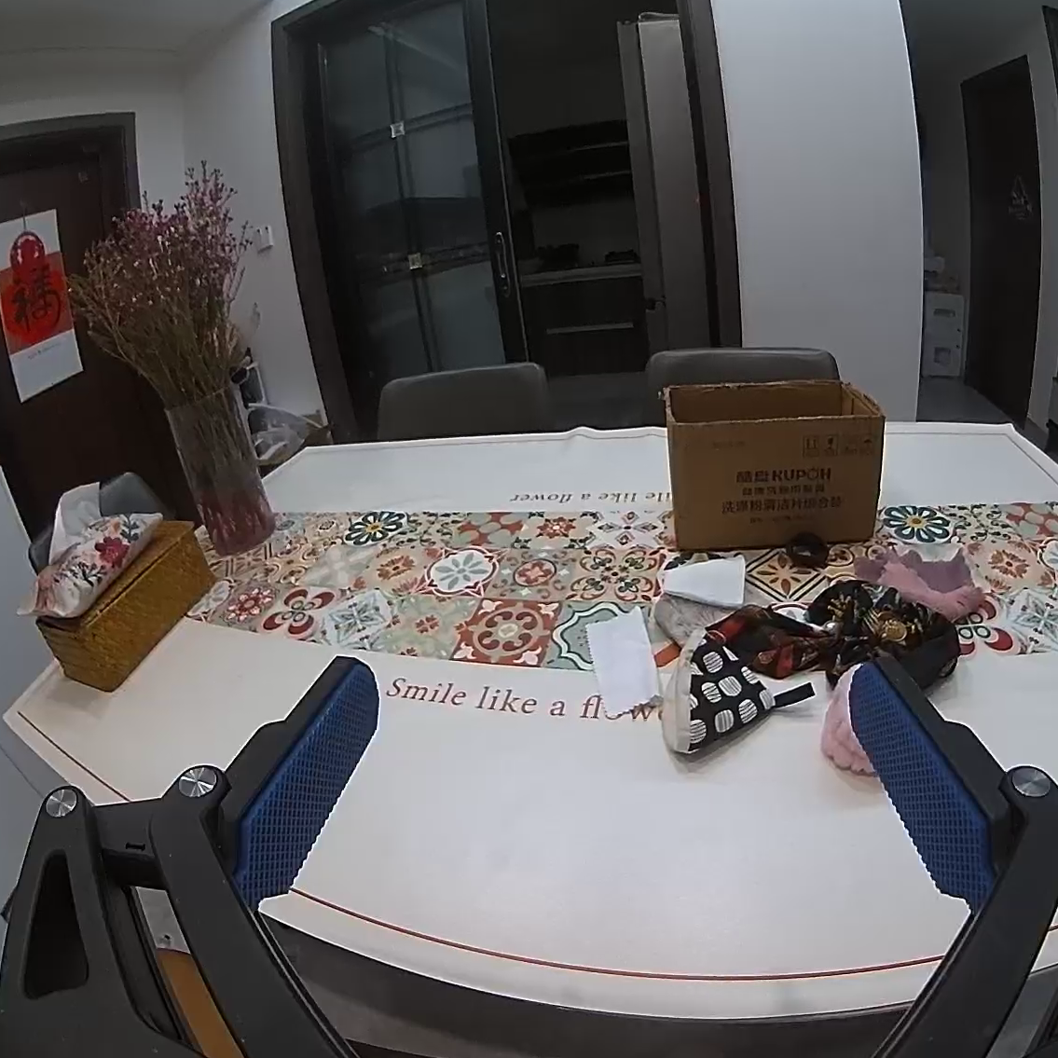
<question>gripper aperture needed for the white cloth seen at (617, 640)?</question>
<answer>5.3 centimeters</answer>
<question>Camera-to-wicker tissue box range?</question>
<answer>51.1 centimeters</answer>
<question>distance between the white cloth seen at (617, 640) and the wicker tissue box seen at (130, 611)?</question>
<answer>59.9 centimeters</answer>
